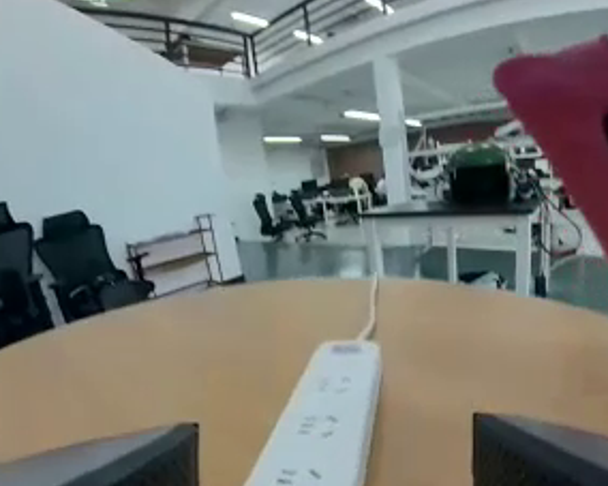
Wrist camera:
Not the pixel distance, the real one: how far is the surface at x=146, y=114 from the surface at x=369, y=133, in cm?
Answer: 418.4 centimeters.
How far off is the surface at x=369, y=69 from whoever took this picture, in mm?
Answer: 4194 millimeters.
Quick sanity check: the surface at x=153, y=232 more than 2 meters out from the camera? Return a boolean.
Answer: True
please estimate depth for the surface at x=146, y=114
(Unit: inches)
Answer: 104.1 inches.
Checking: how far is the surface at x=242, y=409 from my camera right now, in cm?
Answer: 25.2 centimeters.
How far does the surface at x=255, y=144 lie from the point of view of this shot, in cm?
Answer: 588.8 centimeters.
